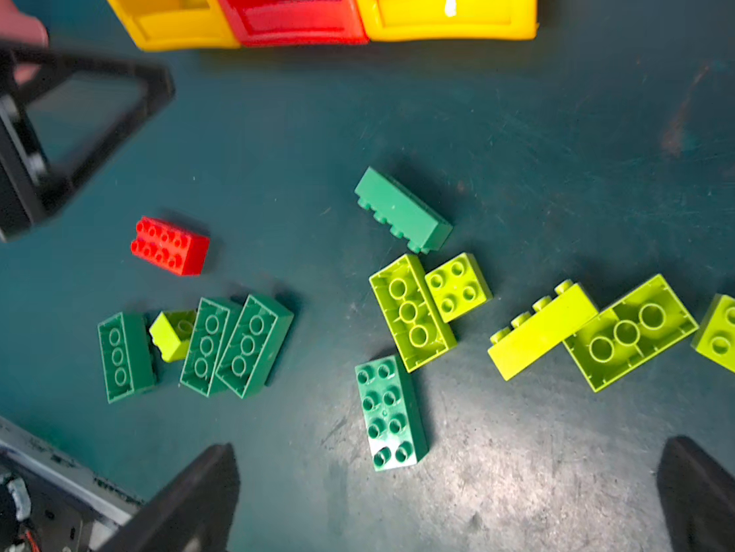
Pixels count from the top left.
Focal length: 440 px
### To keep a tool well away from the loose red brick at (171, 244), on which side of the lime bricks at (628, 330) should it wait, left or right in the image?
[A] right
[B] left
A

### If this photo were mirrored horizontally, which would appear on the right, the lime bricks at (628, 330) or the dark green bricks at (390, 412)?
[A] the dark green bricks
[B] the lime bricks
A

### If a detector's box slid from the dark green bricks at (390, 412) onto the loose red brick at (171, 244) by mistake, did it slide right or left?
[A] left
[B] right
A

